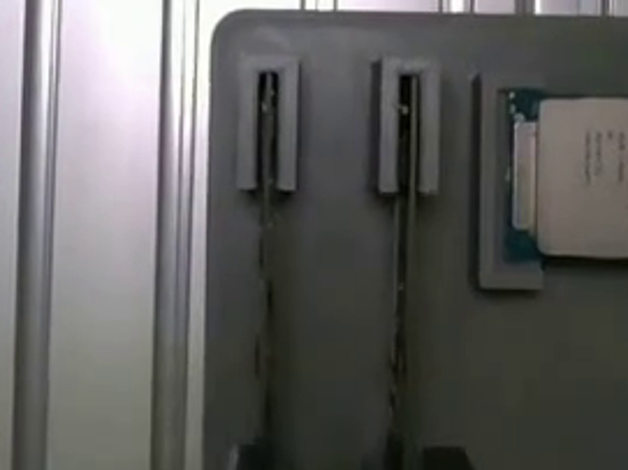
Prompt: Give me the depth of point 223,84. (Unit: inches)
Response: 9.9 in

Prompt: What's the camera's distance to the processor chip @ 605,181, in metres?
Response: 0.244 m

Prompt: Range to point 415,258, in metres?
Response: 0.256 m

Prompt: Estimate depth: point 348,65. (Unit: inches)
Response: 9.9 in

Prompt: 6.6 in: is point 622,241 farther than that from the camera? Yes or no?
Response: Yes

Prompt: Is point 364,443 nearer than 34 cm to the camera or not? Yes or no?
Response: Yes

